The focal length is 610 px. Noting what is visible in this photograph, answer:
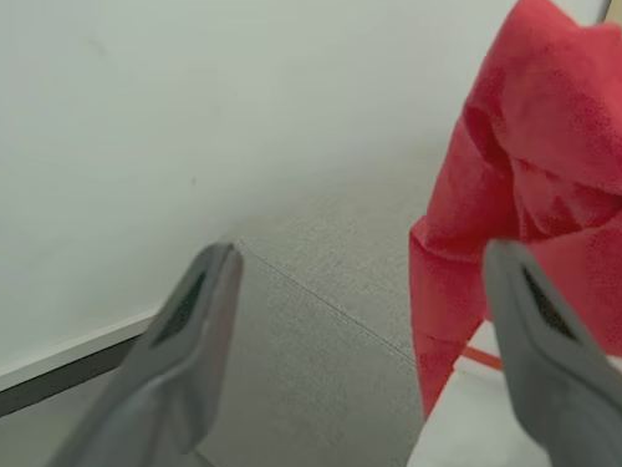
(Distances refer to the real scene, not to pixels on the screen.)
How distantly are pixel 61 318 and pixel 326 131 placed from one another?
1.537 feet

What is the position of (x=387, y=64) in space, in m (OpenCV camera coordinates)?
(0.129, -0.283, 0.997)

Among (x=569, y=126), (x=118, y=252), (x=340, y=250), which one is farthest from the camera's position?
(x=118, y=252)

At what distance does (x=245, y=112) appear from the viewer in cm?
82.3

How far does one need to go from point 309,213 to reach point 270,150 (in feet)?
1.02

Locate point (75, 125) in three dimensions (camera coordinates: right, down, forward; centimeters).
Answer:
(-25.0, -11.6, 65.7)

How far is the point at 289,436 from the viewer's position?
50.7 centimetres

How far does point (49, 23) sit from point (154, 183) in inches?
9.15

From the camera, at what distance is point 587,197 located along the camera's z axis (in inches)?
5.52

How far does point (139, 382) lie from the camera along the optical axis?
7.9cm

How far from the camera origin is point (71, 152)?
0.67 meters

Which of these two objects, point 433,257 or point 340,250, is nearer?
point 433,257

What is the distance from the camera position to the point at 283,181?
937 mm

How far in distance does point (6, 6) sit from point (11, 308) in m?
0.33

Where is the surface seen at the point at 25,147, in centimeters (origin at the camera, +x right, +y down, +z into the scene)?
(-28.9, -8.8, 62.7)

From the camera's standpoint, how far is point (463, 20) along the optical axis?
109.8 centimetres

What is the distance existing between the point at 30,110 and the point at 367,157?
594mm

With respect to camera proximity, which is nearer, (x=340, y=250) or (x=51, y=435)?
(x=340, y=250)

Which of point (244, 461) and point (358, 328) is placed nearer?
point (358, 328)

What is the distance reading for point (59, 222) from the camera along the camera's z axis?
0.69 meters

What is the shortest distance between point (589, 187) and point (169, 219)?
714 mm

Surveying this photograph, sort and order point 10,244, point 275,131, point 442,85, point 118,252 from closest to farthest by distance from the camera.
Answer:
point 10,244 → point 118,252 → point 275,131 → point 442,85

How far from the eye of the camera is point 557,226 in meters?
0.15
